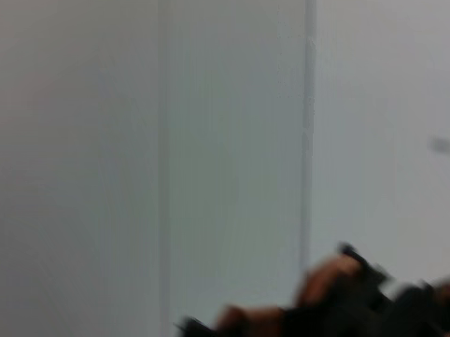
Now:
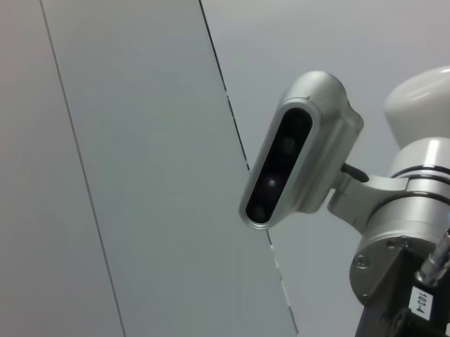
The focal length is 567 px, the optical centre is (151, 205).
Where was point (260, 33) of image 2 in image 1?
out of view
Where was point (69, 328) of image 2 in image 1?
[118, 146]
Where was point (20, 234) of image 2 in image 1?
[90, 46]
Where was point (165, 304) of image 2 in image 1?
[202, 149]
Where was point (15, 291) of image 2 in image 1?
[79, 100]
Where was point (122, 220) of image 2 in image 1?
[182, 59]
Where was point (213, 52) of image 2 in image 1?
out of view
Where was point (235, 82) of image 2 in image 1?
out of view
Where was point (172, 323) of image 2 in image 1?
[204, 167]
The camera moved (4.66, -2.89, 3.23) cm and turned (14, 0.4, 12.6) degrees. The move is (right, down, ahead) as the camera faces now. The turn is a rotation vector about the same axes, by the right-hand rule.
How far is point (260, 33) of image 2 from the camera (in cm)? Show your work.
In image 1: out of view, so can't triangulate
Depth ≈ 96.7 cm
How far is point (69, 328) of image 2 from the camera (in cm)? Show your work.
In image 1: (118, 146)
Lens distortion: small
Corrected for the turn = (118, 146) rotated by (-14, -0.4, -12.6) degrees = (117, 293)
Disparity in x = 117 - 69 = 48 px
Pixels from centre = 117 - 151 = -34 px
Depth = (focal length · move right - pixels from centre · move ahead) / disparity = (567 · 4.66 - (-34) · 3.23) / 48 = (2642.22 - (-109.82)) / 48 = 2752.04 / 48 = 57.3 cm
